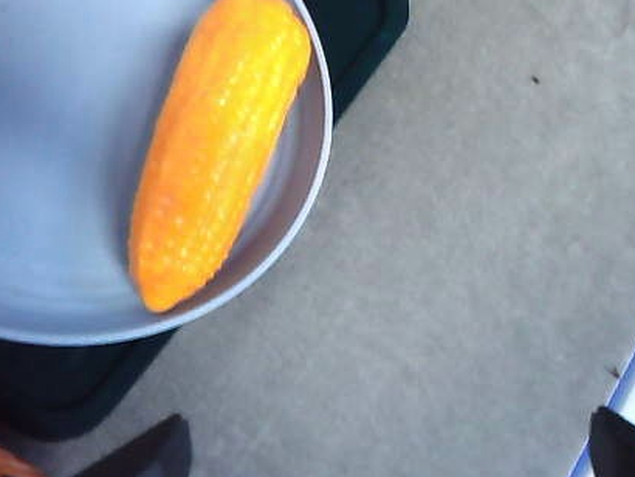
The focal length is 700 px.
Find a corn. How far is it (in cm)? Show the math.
Position in the image: (245, 59)
Opposite edges: (155, 128), (264, 173)
Apparent size = sqrt((264 - 155)**2 + (173 - 128)**2) = 118 px
Actual size ~ 4.5 cm
Distance = focal length * actual size / apparent size = 700 * 4.5 / 118 = 26.7 cm
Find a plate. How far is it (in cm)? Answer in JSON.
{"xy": [45, 5], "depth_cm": 30.7}
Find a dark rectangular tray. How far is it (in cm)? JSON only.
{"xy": [51, 392], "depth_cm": 28.5}
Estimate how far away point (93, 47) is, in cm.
31.1
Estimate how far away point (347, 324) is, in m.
0.333
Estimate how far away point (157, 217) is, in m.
0.270
